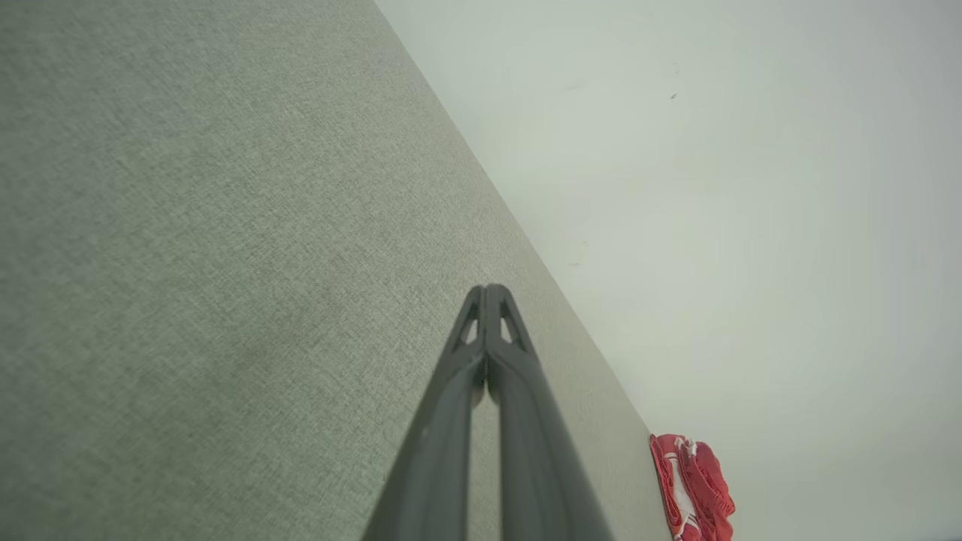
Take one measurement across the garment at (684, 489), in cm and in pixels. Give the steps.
Physical size: about 10.3 cm
Edge pixels: (662, 494), (724, 480)
Size in pixels = sqrt((724 - 662)^2 + (494 - 480)^2) = 64 px
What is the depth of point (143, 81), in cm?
15.7
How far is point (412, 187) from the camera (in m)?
0.327
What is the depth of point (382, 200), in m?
0.274
